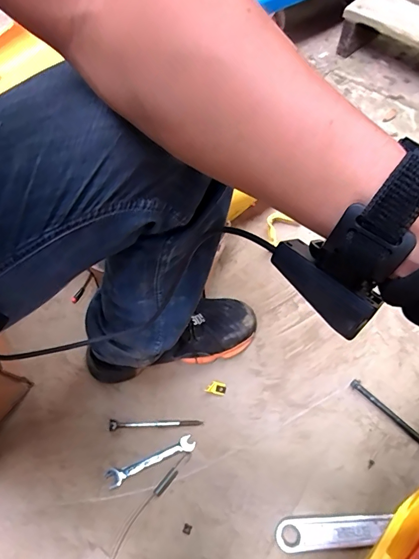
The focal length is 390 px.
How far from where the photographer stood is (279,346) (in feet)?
2.175

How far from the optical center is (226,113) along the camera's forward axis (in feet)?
0.624

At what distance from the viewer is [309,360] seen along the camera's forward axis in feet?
2.147

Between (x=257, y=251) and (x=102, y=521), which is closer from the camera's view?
(x=102, y=521)

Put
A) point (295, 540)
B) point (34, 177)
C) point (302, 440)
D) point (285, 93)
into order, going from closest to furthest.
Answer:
point (285, 93) < point (34, 177) < point (295, 540) < point (302, 440)

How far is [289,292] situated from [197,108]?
559mm

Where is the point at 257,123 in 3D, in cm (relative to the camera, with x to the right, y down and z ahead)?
(2.3, -7.4, 18.6)

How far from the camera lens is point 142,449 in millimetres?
574

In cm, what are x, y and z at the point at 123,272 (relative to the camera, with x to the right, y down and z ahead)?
(-8.9, -0.8, 40.5)

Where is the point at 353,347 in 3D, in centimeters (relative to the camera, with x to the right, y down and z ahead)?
(24.6, 11.5, 66.9)

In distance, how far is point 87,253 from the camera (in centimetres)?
33.0

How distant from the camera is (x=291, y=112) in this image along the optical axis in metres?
0.179

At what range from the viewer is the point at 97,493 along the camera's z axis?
1.810 ft

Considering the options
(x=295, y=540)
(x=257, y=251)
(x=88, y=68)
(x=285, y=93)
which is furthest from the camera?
(x=257, y=251)

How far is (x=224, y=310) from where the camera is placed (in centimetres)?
62.2

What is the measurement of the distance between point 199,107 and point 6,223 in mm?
181

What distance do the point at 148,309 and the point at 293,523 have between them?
35.1 cm

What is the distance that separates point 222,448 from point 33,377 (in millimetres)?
320

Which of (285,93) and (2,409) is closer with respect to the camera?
(285,93)

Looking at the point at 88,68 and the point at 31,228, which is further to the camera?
the point at 31,228

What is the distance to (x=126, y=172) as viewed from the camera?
0.269 meters

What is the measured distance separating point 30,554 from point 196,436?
26.0cm

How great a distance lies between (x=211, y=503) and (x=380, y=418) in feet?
0.926
